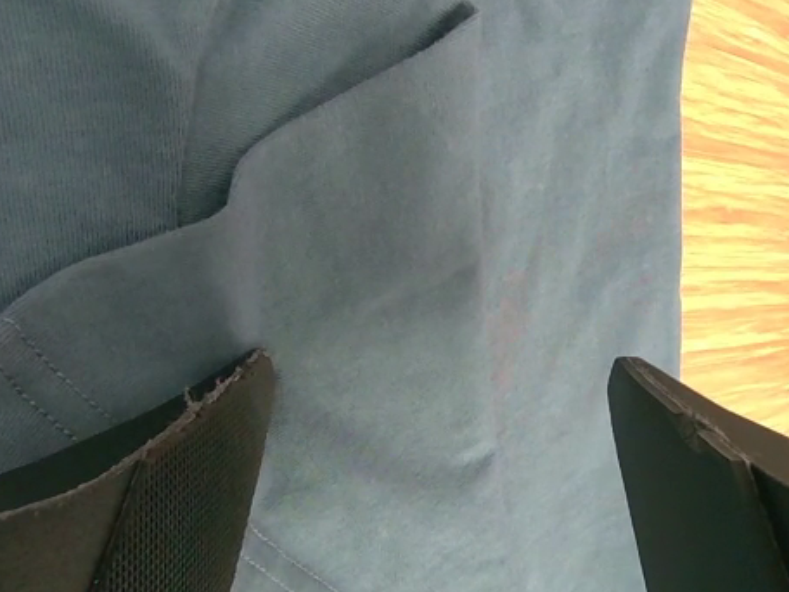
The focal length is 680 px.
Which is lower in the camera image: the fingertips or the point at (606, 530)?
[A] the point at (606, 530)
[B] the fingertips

[A] the point at (606, 530)

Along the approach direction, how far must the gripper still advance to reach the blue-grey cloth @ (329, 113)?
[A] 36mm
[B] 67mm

[A] 36mm

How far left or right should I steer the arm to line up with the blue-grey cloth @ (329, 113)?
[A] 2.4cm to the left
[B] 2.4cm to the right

[A] 2.4cm to the left

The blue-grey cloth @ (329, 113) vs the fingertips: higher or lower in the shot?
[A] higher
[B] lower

[A] higher

